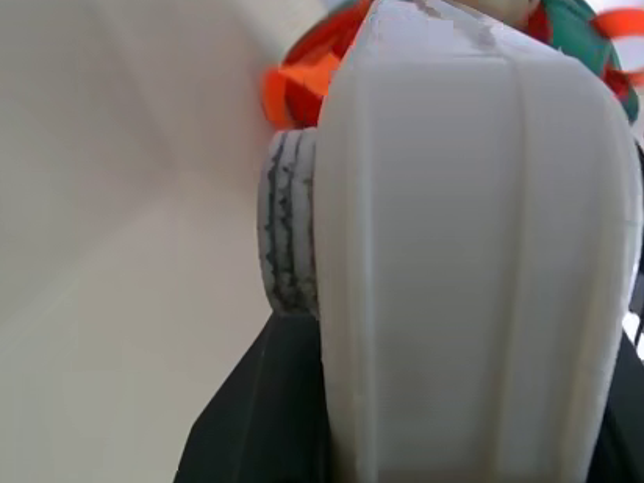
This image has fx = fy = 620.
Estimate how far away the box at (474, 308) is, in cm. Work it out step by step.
True size ~ 2.9 cm
Opposite edges: (319, 308), (626, 308)
Apparent size = 626 - 319 = 307 px
Depth = focal length * true size / apparent size = 620 * 2.9 / 307 = 5.9 cm
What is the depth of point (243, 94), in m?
0.38
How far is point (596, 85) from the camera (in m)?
0.06
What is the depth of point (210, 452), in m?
0.06
